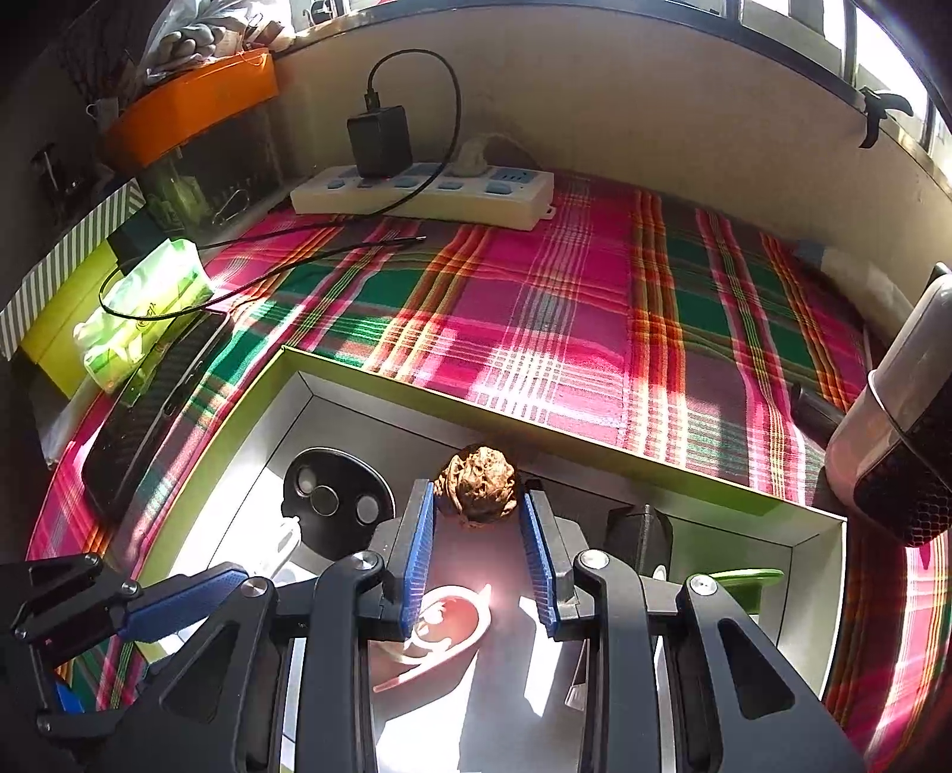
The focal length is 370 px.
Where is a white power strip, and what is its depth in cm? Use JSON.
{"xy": [507, 197], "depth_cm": 23.7}
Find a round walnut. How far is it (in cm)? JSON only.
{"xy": [474, 489], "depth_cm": 10.7}
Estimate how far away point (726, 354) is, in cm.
17.3
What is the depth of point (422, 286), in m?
0.214
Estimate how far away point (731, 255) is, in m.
0.236
